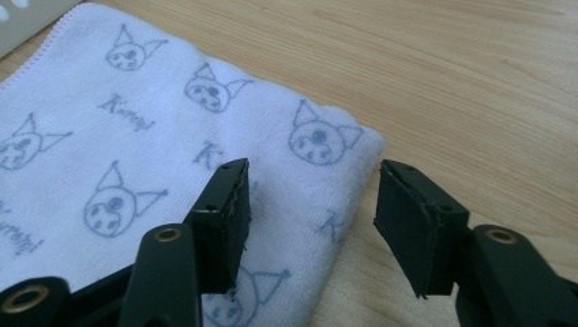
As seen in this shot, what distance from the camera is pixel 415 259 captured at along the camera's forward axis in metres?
0.076

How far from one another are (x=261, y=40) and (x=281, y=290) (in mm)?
152

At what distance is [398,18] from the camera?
0.188 meters

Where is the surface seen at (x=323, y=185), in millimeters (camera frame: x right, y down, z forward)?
(12, 8, 103)

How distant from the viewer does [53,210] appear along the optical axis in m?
0.105

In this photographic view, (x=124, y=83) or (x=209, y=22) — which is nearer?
(x=124, y=83)

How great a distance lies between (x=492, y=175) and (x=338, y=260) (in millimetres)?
78

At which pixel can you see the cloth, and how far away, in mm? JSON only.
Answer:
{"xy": [137, 157], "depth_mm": 113}

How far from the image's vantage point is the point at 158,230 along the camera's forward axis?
0.212ft

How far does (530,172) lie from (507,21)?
10.9 cm

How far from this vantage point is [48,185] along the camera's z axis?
4.31 inches

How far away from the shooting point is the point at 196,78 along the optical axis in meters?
0.130

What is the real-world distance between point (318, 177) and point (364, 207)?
33mm

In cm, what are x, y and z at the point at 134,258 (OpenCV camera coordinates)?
(-4.9, 3.0, 9.4)

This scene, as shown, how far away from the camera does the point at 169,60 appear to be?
0.136 m

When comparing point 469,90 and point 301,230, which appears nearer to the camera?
point 301,230

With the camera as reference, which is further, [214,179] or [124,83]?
[124,83]

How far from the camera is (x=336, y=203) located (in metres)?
0.101
